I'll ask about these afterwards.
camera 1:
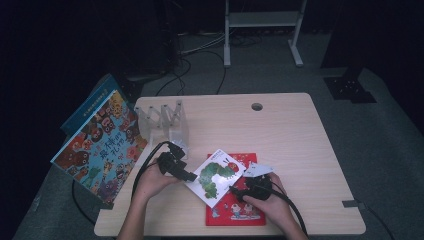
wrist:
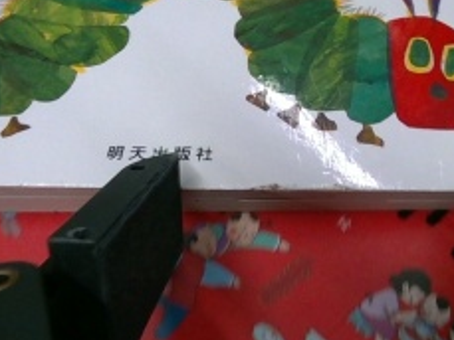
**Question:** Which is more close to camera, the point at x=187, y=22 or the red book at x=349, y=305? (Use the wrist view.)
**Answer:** The red book at x=349, y=305

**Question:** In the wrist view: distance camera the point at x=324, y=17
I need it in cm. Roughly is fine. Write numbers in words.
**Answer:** Twelve centimetres

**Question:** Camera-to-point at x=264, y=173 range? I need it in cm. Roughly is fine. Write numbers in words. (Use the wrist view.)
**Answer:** Nine centimetres

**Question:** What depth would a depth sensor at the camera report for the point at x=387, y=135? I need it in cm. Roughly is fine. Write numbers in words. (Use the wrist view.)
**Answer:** Nine centimetres

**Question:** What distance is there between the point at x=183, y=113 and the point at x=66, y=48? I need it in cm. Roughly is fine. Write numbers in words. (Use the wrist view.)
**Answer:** Four centimetres

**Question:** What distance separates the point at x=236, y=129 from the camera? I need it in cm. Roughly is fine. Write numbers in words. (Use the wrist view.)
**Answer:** Nine centimetres

